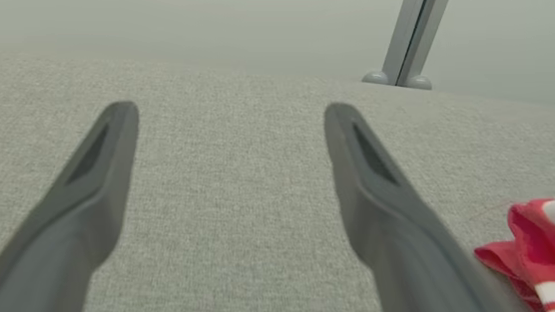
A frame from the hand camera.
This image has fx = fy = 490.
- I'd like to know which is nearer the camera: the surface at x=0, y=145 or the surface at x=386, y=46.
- the surface at x=0, y=145
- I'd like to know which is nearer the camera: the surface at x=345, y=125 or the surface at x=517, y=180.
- the surface at x=345, y=125
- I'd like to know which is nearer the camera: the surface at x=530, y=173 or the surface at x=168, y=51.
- the surface at x=530, y=173
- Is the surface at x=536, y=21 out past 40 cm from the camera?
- yes
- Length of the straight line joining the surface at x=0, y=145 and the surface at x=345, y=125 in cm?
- ~27.0 cm
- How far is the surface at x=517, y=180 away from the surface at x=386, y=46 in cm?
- ~42.5 cm
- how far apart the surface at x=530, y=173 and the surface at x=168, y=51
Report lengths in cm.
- ~52.5 cm
